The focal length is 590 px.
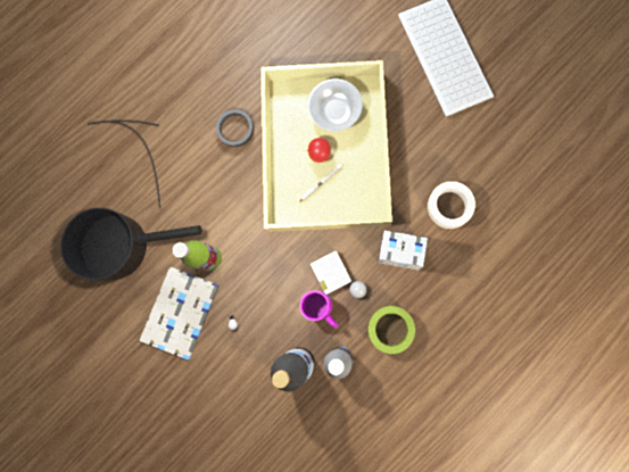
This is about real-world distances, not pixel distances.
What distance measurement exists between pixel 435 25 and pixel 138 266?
3.172 feet

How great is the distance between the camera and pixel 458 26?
1.469m

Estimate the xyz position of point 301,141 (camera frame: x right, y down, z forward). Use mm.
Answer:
(-31, -240, 1485)

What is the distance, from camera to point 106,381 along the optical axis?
4.808ft

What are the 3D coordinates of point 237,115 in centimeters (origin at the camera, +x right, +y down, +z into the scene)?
(-19.8, -31.1, 151.0)

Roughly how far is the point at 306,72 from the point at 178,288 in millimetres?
621

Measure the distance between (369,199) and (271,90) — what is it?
0.382 m

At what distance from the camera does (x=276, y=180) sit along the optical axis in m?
1.479

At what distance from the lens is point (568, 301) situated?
54.35 inches

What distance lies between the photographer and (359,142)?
147.0cm

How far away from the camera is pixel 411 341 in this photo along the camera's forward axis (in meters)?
1.359

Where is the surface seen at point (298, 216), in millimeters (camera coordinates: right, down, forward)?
(-39, -49, 1463)

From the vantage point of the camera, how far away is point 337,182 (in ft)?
4.803

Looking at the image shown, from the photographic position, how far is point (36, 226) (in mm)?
1528

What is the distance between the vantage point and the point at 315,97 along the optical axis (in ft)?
4.818
